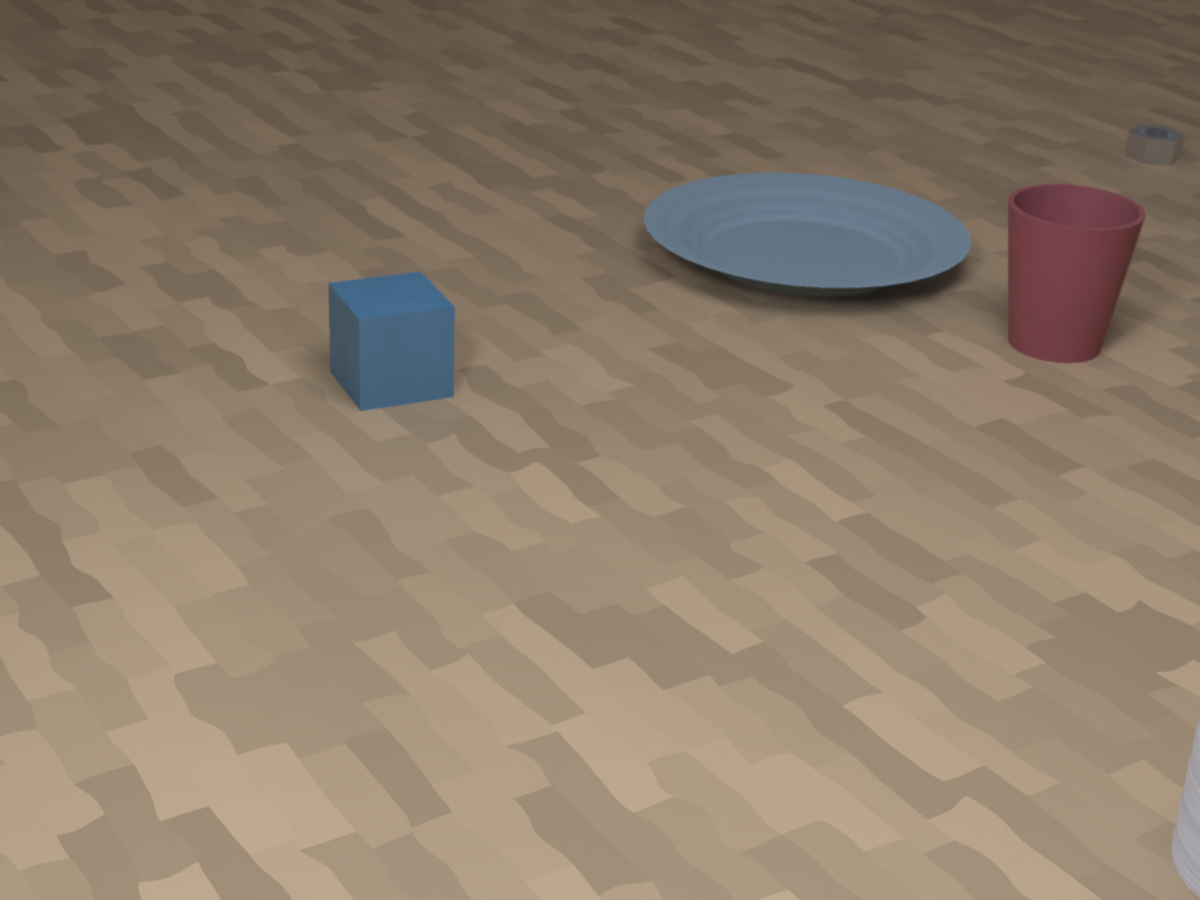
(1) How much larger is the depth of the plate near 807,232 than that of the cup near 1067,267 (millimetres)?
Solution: 173 millimetres
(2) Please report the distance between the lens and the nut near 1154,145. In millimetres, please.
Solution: 1290 millimetres
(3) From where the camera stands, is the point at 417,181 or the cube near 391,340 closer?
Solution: the cube near 391,340
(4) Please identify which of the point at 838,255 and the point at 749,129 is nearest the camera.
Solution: the point at 838,255
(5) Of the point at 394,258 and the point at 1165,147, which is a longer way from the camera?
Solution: the point at 1165,147
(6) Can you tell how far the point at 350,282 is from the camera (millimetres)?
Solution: 930 millimetres
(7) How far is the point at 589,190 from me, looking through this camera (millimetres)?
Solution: 1201 millimetres
